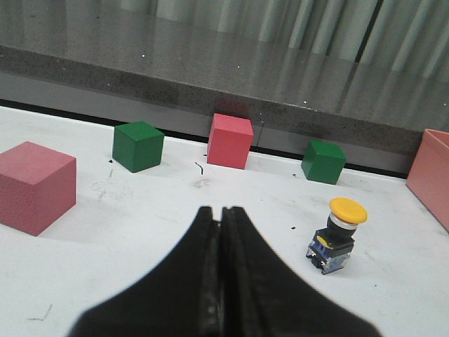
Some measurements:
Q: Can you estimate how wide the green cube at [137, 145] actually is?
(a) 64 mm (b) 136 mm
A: a
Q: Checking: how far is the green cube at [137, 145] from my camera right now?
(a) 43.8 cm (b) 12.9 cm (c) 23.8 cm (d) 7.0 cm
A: a
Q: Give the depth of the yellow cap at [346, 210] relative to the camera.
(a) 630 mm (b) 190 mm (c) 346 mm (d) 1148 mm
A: c
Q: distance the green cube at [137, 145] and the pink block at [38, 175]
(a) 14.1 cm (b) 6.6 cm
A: a
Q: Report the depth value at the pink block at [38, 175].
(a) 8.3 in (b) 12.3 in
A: b
